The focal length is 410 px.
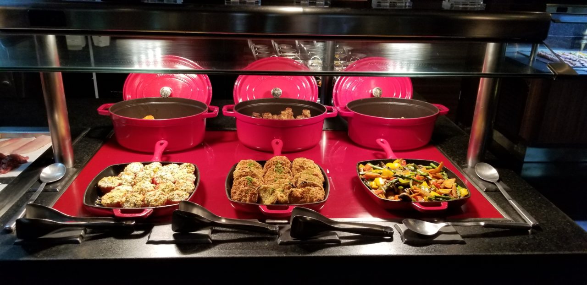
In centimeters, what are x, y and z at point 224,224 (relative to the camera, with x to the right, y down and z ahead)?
(-20, 24, 119)

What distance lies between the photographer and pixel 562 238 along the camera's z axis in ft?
4.03

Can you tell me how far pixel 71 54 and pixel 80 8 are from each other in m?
0.19

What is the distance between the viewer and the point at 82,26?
1.14 meters

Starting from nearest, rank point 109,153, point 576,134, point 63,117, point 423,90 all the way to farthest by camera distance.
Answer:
point 63,117 → point 109,153 → point 576,134 → point 423,90

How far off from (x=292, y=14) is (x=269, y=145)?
687 mm

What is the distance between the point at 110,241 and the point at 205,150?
67 cm

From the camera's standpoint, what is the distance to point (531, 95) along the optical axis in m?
3.50

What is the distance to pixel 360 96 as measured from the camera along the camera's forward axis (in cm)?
210

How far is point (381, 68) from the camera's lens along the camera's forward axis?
3.99 feet

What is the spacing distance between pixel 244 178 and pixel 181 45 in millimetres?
481

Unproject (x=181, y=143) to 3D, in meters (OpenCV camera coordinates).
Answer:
(-0.47, 0.00, 1.71)

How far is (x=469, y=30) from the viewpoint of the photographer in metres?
1.23

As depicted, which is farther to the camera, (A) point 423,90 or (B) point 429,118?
(A) point 423,90

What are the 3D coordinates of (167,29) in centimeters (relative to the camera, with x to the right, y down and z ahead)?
(-36, -32, 115)

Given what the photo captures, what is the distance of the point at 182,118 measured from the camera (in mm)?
1637

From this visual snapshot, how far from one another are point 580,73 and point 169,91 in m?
3.31

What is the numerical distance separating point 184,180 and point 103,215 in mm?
266

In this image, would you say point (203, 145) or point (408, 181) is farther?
point (203, 145)

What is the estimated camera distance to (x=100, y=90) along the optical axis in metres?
3.76

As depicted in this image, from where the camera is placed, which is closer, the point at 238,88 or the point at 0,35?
the point at 0,35

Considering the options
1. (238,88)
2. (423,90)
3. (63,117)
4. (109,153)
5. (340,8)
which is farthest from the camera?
(423,90)

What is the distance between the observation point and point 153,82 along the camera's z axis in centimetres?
200
